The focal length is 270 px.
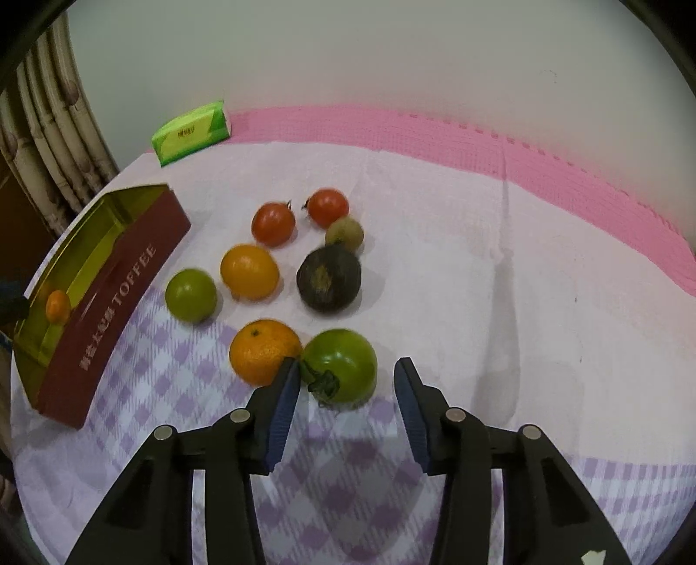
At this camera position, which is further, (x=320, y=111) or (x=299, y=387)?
(x=320, y=111)

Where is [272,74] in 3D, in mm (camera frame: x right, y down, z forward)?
(-133, -398, 351)

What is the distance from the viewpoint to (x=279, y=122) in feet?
1.200

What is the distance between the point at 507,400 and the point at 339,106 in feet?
1.526

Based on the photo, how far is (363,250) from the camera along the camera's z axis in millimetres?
188

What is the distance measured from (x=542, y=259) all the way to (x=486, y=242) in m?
0.052

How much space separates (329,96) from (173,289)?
0.406 meters

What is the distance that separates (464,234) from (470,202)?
0.153 ft

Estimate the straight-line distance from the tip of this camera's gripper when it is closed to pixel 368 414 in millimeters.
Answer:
27

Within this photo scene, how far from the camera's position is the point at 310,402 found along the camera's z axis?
0.132 metres

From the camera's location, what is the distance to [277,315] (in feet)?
0.536

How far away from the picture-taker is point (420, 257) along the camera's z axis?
181 millimetres

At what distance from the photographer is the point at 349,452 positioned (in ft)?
0.381

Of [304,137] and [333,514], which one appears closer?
[333,514]

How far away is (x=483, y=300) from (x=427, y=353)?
0.180 ft

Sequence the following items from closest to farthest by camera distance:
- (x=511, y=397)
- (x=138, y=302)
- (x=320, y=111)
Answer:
(x=511, y=397), (x=138, y=302), (x=320, y=111)

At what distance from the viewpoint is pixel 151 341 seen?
0.155m

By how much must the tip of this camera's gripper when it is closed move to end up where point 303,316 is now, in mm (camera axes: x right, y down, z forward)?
(-27, -23, 32)

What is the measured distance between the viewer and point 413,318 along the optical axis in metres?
0.155

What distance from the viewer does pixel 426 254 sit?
182mm

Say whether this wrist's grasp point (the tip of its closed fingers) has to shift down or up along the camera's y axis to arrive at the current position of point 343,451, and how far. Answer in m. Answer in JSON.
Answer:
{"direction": "down", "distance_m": 0.041}

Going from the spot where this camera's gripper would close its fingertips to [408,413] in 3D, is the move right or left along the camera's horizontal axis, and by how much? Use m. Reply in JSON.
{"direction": "right", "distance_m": 0.023}

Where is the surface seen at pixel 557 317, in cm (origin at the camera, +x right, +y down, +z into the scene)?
(14.7, 1.6, 14.4)

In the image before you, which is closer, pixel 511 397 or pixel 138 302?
pixel 511 397

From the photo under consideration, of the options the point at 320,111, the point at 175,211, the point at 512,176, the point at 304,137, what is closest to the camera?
the point at 175,211

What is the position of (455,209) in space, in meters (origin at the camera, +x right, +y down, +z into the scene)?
(0.093, -0.073, 0.208)

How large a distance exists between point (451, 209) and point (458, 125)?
22.4cm
